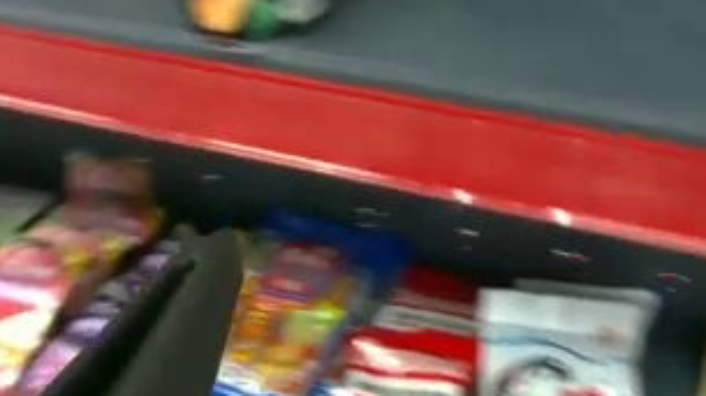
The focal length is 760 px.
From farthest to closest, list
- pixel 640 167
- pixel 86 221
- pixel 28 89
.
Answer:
pixel 86 221 > pixel 28 89 > pixel 640 167

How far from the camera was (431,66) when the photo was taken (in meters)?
0.345

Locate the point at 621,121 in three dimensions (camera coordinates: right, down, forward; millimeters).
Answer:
(107, -31, 295)

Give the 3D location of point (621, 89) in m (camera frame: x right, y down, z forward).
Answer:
(0.114, -0.046, 0.315)

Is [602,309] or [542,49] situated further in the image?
[602,309]

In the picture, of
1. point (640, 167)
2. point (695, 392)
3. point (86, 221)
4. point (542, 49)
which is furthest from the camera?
point (86, 221)

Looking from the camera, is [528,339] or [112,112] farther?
[528,339]

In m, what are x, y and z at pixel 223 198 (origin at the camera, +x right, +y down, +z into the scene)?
(-0.148, 0.003, 0.948)

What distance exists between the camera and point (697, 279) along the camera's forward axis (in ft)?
2.326

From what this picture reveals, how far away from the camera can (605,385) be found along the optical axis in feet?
2.088

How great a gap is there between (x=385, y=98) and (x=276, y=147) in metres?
0.058

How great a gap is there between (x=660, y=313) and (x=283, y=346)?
38.4cm

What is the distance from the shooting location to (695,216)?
0.284 meters

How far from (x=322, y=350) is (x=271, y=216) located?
20.7 centimetres

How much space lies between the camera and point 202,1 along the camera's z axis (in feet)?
1.174

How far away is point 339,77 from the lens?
0.346 meters

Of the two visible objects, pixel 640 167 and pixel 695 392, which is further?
pixel 695 392

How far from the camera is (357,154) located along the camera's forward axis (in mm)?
343

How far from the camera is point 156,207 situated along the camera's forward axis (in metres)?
0.991

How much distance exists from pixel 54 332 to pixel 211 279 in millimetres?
792

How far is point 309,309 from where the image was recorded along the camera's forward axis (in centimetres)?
77.4

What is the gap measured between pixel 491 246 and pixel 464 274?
0.057m

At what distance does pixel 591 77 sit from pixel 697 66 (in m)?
0.050
